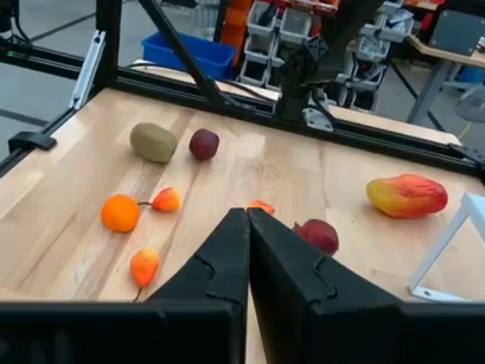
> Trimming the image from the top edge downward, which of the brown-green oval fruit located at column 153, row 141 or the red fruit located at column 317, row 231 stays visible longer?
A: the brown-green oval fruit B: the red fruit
B
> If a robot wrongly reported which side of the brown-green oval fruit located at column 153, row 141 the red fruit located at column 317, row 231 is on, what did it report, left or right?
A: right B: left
B
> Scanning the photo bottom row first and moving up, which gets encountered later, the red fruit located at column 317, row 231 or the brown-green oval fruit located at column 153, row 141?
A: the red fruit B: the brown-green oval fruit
B
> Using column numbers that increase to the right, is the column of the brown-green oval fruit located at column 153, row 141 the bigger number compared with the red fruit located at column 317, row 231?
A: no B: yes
A
